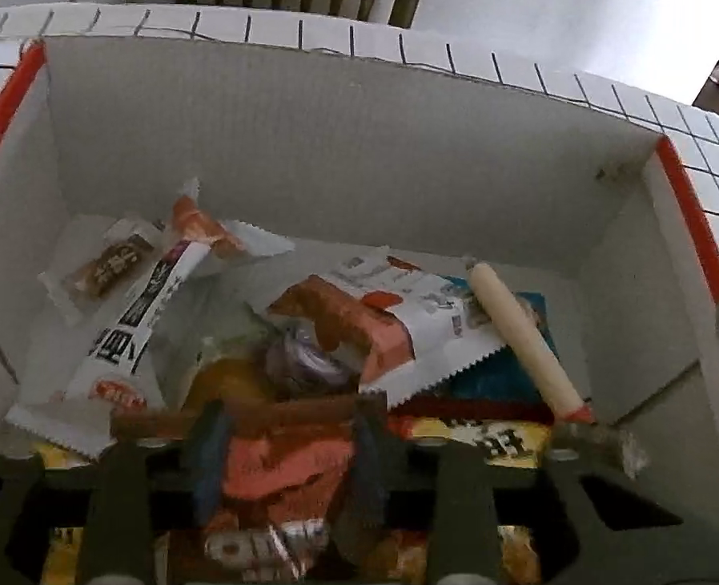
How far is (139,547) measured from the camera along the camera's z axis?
0.215ft

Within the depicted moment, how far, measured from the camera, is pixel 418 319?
0.703ft

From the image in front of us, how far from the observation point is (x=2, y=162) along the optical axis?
174mm

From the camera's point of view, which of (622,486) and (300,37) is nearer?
(622,486)

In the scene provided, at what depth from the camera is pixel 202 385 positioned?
0.212 meters

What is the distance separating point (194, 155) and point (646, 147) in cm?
20.1

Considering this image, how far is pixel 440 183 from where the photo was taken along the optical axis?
264mm

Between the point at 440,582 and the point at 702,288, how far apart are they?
191mm

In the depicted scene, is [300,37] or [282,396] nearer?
[282,396]

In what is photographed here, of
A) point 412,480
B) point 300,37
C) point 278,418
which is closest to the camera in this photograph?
point 412,480

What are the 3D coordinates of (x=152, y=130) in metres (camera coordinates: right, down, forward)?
(-0.085, -0.068, 0.233)

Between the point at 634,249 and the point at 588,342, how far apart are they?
2.16 inches

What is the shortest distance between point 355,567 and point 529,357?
97mm

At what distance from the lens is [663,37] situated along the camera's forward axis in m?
1.077

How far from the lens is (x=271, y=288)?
273 mm

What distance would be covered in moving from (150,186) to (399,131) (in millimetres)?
114

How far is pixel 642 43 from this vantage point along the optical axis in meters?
1.094

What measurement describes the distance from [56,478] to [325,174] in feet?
0.646

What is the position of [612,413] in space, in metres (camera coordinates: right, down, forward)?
(0.117, 0.055, 0.256)

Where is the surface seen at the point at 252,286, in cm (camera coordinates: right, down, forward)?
(-4.9, -0.3, 27.1)

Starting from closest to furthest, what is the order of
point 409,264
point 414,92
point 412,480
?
point 412,480 → point 414,92 → point 409,264

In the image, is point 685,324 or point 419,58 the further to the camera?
point 419,58

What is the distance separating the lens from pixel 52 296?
0.773 ft
